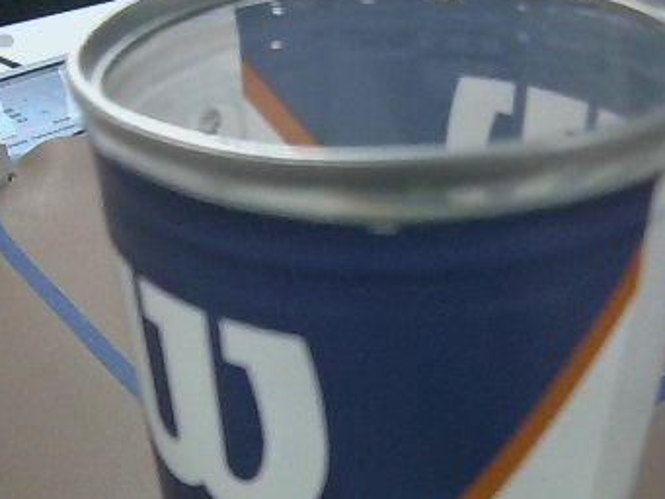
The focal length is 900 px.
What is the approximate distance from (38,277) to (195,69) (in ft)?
1.10

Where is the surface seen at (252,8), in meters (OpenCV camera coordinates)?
(-0.014, -0.043, 0.166)

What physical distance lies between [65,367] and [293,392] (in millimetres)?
293

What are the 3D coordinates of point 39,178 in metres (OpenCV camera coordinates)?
(-0.186, -0.045, 0.574)

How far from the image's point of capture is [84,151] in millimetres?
606

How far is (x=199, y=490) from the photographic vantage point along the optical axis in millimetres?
150

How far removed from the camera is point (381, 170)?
0.409ft

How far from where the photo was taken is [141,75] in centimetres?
15.5

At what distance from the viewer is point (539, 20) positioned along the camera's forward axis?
0.459 ft

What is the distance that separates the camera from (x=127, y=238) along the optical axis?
141 mm

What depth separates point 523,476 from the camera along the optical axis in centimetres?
15.2

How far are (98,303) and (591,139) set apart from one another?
1.134ft

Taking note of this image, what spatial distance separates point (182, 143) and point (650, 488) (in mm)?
262

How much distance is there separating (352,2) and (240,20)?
0.02 meters

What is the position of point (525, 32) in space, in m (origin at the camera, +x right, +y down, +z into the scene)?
(0.028, -0.032, 0.139)

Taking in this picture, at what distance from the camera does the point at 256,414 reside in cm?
13.7

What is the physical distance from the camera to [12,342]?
0.42 m

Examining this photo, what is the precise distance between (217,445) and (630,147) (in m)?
0.08
